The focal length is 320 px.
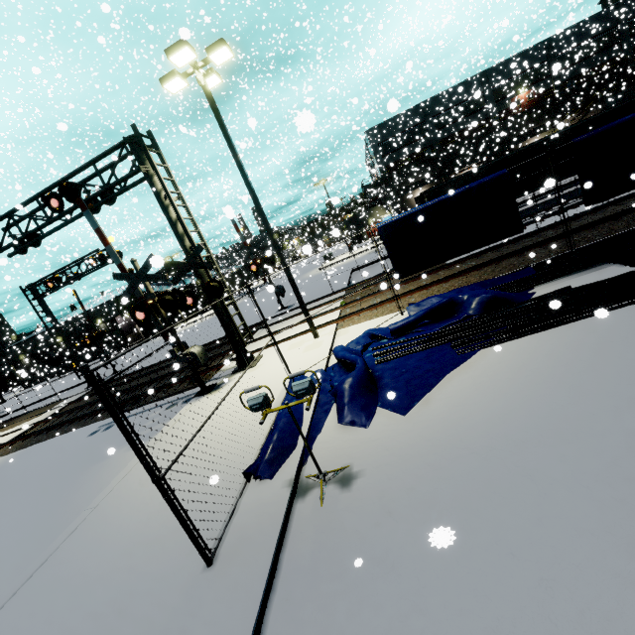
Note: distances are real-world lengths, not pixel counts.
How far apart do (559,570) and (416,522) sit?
137cm

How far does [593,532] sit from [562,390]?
230 centimetres

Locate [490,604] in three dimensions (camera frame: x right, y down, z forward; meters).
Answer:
(1.51, 2.51, 2.77)

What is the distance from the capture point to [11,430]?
21.6 meters

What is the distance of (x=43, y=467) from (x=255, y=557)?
1270cm

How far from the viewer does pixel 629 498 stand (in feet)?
10.2

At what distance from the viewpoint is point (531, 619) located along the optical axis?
8.48 ft

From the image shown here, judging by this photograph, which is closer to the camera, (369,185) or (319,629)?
(319,629)

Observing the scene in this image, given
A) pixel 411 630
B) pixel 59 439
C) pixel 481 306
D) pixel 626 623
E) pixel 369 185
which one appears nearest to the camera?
pixel 626 623

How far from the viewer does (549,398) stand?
15.5 feet

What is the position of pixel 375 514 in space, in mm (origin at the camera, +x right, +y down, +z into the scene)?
(746, 2532, 4082)

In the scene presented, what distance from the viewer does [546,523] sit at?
10.5ft

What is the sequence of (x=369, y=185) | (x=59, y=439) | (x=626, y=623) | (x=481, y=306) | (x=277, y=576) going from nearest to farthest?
(x=626, y=623) → (x=277, y=576) → (x=481, y=306) → (x=59, y=439) → (x=369, y=185)

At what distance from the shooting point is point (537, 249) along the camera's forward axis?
11.1 meters

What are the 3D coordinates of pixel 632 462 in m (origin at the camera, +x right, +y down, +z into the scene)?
(3.36, 1.55, 3.39)

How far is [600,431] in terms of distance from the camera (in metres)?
3.88

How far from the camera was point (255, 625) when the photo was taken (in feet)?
11.2

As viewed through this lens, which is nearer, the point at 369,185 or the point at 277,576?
the point at 277,576

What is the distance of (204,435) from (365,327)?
6228mm

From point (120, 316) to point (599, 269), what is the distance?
5958 cm

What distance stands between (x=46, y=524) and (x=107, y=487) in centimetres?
193

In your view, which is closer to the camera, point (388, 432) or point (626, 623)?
point (626, 623)

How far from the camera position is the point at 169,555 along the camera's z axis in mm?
4699
